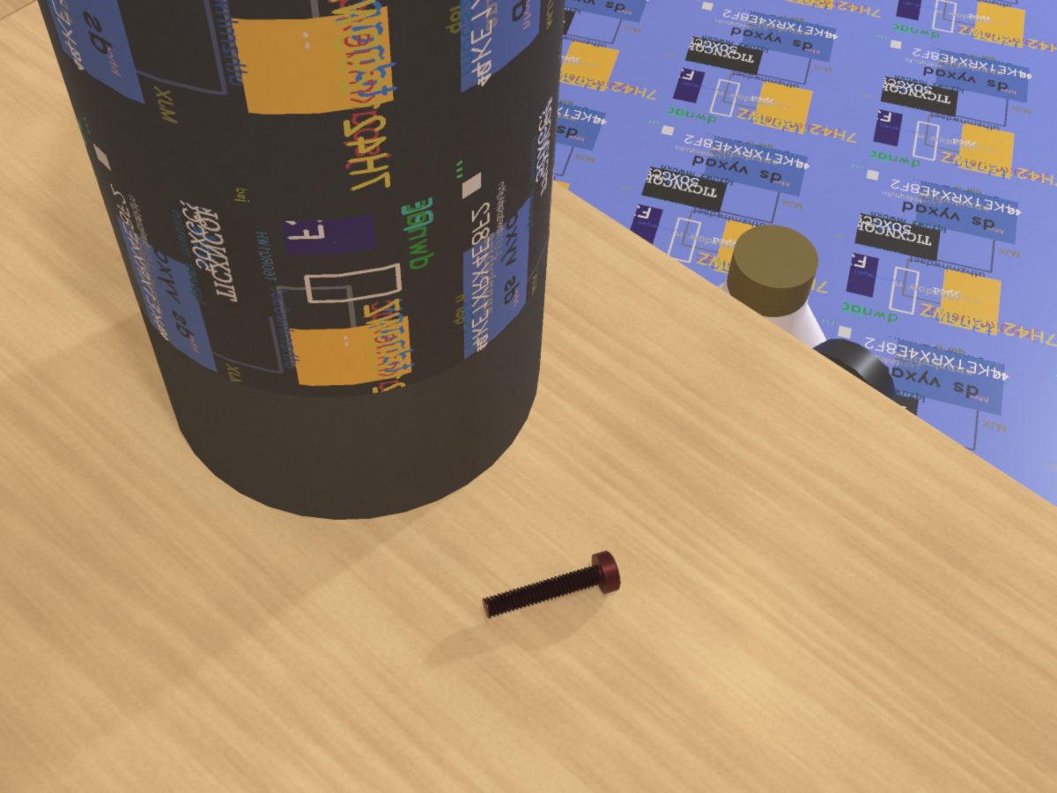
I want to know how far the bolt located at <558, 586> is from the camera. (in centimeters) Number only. 23.3
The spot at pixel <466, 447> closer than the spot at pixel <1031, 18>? yes
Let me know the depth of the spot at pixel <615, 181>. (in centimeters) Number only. 91.3
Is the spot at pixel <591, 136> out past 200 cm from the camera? no
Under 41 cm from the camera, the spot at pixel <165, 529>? yes
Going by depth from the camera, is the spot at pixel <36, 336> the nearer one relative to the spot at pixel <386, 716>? no
